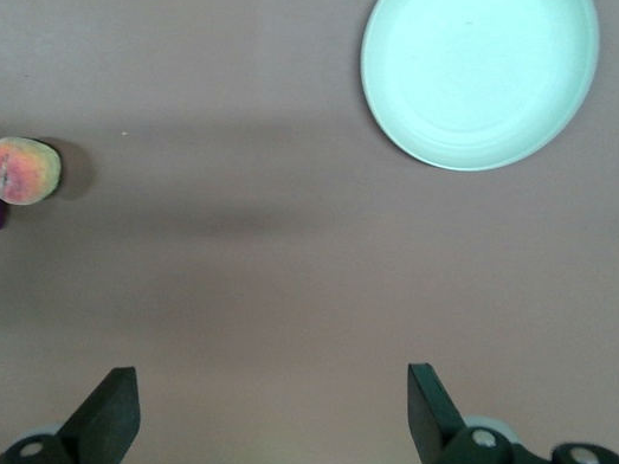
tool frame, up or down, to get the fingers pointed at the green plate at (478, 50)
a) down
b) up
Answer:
b
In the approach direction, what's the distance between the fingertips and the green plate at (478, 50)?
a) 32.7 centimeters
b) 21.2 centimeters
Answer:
a
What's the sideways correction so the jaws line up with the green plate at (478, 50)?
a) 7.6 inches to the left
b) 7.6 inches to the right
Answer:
b
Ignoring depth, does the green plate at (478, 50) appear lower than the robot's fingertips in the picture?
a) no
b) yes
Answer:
a
